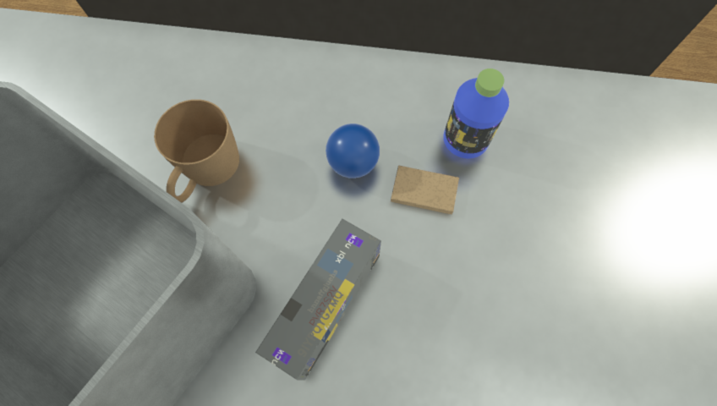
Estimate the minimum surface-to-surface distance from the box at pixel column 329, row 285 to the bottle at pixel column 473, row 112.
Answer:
18.0 centimeters
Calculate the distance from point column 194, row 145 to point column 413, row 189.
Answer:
30.8 centimeters
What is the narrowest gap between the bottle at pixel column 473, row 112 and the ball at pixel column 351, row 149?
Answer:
9.6 centimeters
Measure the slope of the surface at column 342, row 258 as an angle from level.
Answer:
0°
